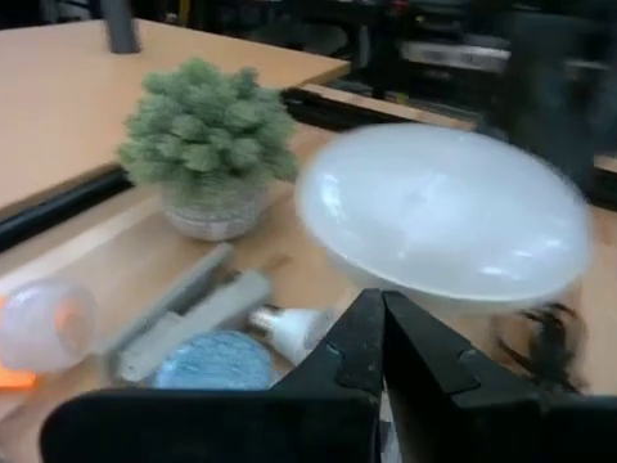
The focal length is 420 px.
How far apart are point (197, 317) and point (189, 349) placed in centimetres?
3.6

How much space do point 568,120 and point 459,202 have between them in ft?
0.233

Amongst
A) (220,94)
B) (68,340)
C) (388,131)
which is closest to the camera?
(388,131)

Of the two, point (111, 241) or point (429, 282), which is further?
point (111, 241)

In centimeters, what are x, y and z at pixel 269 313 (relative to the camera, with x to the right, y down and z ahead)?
(-2.6, 5.5, 27.9)

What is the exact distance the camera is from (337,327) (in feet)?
0.266

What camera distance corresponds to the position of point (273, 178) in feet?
1.090

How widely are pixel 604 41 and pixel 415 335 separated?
0.172 metres

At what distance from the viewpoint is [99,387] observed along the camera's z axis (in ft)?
0.841

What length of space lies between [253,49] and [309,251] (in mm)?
793

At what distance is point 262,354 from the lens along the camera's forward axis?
23.3 centimetres

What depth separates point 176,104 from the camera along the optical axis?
0.305 m

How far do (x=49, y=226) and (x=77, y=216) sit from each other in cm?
2.6

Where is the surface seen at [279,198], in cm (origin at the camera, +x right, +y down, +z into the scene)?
(-3.0, -3.4, 44.3)

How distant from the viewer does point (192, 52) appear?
0.946 meters

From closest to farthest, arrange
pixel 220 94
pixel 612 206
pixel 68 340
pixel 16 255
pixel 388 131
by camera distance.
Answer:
pixel 388 131 < pixel 68 340 < pixel 220 94 < pixel 16 255 < pixel 612 206

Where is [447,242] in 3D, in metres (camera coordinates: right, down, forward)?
(0.042, 0.003, 0.122)

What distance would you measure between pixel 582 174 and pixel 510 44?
69mm

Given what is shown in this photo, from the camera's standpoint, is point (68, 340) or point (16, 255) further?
point (16, 255)

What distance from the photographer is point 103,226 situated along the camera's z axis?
0.387 m

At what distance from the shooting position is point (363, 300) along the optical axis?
0.318 ft

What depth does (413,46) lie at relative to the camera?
21.7cm

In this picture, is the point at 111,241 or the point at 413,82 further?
the point at 111,241
